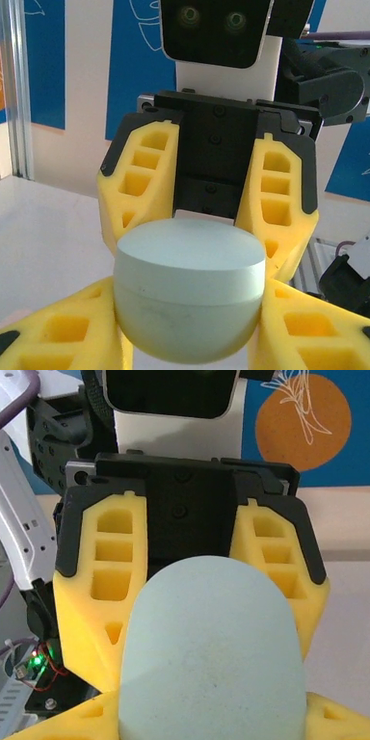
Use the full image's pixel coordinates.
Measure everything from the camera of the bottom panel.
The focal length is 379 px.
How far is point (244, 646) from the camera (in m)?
0.082
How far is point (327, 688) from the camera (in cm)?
48.2
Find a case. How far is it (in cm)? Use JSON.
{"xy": [211, 682], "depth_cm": 7.8}
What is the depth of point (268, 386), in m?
0.614
